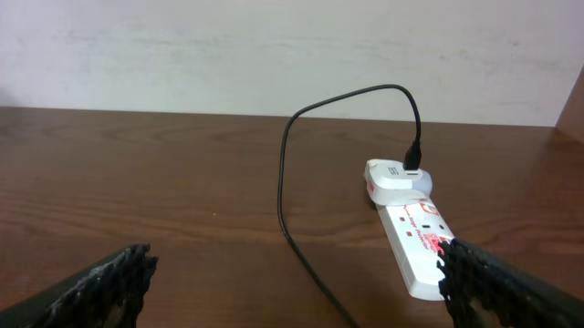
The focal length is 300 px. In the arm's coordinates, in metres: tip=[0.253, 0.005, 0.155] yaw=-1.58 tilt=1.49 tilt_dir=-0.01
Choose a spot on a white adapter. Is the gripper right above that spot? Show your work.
White adapter: at (398, 187)
Where the gripper would land: below the picture
Offset right in the picture ≈ 0.124 m
Offset up in the picture ≈ 0.212 m
Picture right, in the arm's axes = (cos(yaw), sin(yaw)) = (cos(-1.58), sin(-1.58)) = (-0.009, -1.000)
Picture up, in the arm's axes = (-sin(yaw), cos(yaw)) = (1.000, -0.009)
Move = offset right * picture right + offset up * picture up = 0.124 * (-0.009, -1.000) + 0.212 * (1.000, -0.009) = (0.211, -0.126) m
New position = tip + move = (0.253, 0.005) + (0.211, -0.126) = (0.464, -0.121) m
Length of the move = sqrt(0.211^2 + (-0.126)^2) = 0.246 m
Lined up (within 0.02 m)? 0.246 >= 0.02, so no
